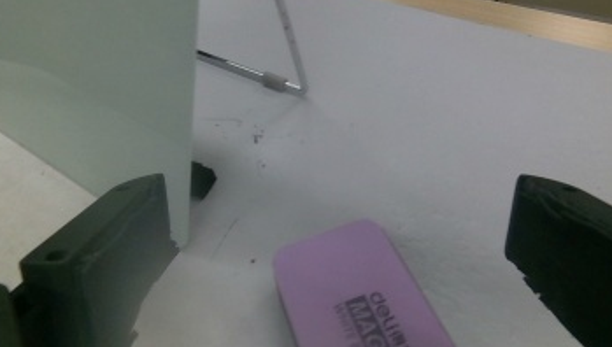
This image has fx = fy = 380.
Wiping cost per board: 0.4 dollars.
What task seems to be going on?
A gripper seems to be reaching for an eraser on a white surface.

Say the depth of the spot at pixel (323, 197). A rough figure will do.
8 in

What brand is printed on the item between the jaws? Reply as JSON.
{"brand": "deli"}

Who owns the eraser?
Can't tell from the photo.

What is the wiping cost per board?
0.4 dollars

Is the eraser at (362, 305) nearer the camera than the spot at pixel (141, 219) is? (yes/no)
no

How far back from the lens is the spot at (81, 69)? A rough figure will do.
7 in

